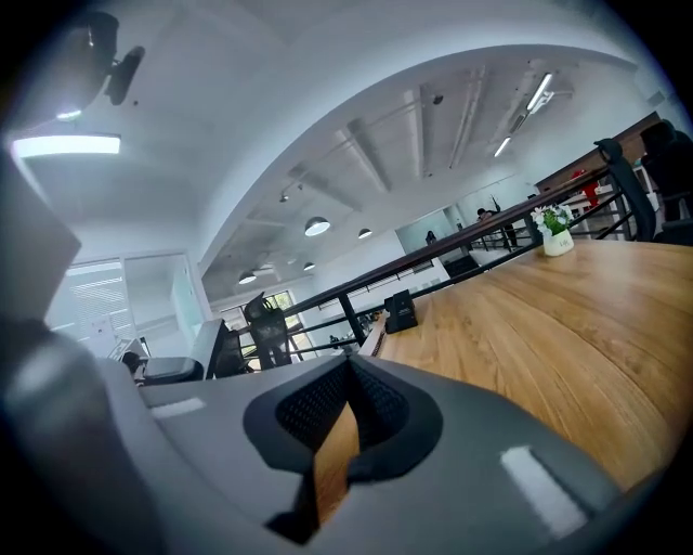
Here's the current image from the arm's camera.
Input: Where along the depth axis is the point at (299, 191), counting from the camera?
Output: 327.2 cm.
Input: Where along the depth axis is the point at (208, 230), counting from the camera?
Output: 170.7 cm.
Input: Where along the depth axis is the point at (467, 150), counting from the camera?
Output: 331.1 cm.
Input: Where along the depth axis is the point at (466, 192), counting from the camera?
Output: 401.3 cm.
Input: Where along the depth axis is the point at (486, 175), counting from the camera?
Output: 363.2 cm.
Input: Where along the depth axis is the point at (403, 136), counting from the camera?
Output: 278.9 cm.
